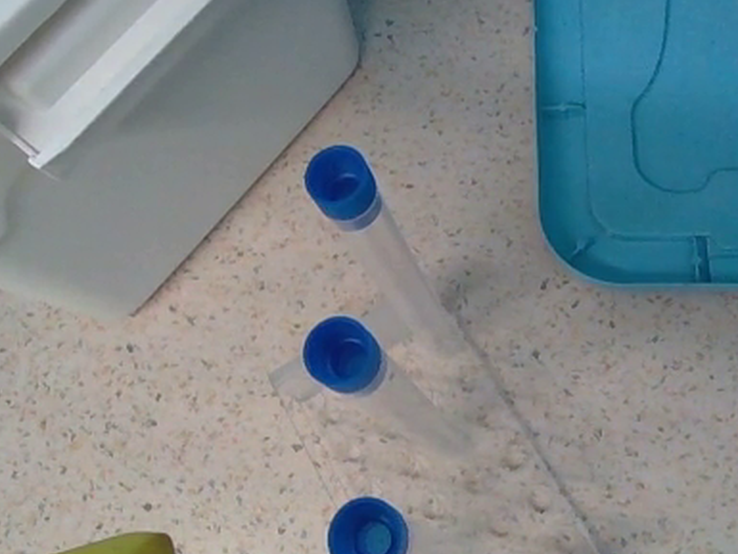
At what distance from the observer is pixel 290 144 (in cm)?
38.4

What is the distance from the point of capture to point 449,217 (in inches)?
13.63

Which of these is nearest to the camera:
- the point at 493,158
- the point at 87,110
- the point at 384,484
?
the point at 87,110

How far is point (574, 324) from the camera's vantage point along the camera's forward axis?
0.314 meters

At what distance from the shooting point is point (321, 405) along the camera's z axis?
332 millimetres

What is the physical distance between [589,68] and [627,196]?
0.228 ft

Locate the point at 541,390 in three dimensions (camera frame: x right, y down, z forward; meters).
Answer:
(0.073, 0.048, 0.308)

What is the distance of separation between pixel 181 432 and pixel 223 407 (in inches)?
0.85

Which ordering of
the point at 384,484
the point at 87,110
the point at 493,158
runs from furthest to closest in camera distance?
the point at 493,158, the point at 384,484, the point at 87,110

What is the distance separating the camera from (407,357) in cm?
32.8

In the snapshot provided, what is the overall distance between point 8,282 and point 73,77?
0.331 feet

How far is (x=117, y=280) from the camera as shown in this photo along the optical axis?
13.67 inches

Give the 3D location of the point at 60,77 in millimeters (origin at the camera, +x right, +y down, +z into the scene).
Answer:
(-93, -60, 242)

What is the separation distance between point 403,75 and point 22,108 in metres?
0.190

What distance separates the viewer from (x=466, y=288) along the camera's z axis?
332mm

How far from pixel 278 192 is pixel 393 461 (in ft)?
0.469

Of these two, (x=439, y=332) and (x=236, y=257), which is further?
(x=236, y=257)

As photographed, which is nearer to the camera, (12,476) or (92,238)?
(92,238)

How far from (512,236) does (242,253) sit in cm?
12.9

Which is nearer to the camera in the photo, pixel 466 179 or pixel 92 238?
pixel 92 238

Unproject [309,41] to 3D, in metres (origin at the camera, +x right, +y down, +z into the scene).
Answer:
(-0.025, -0.104, 0.339)

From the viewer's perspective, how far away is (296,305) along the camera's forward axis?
352 mm

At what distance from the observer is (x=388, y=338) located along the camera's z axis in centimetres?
33.4
